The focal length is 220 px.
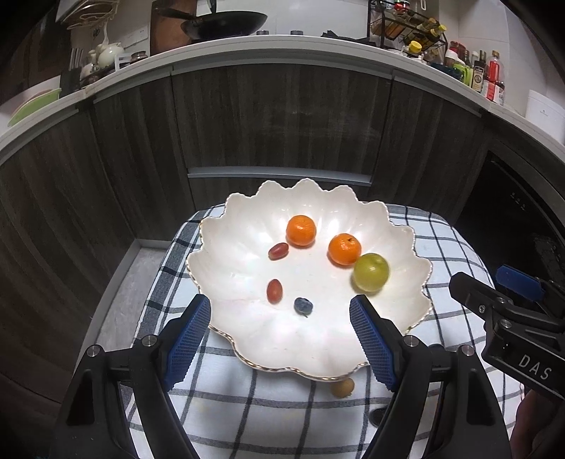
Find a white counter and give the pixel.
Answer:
(282,46)

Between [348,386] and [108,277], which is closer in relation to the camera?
[348,386]

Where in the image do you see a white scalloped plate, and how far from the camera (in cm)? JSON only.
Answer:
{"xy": [240, 226], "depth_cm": 30.2}

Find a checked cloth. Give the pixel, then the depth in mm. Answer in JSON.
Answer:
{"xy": [275, 416], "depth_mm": 162}

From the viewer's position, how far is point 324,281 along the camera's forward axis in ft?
0.905

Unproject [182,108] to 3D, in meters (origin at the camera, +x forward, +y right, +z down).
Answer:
(0.486, -0.275, -0.373)

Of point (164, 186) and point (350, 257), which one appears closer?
point (350, 257)

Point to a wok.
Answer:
(226, 23)

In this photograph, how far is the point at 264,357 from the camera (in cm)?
16.9

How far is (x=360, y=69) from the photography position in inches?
15.29

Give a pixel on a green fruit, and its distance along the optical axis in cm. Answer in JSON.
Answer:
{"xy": [371, 272], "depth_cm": 23.2}

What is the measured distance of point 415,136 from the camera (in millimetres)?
490

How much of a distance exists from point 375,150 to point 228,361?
2.031ft

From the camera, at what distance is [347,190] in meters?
0.324

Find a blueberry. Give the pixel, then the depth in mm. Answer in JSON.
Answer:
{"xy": [303, 305], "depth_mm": 234}

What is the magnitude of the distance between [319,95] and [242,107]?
0.675ft

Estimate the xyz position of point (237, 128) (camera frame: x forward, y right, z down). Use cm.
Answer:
(53.5, -11.6, -31.0)

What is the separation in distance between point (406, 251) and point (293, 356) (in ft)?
0.648

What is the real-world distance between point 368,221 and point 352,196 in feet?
0.149

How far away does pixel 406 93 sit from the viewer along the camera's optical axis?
407 mm

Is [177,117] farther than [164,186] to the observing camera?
No

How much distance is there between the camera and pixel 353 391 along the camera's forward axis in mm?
179

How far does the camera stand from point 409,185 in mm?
609
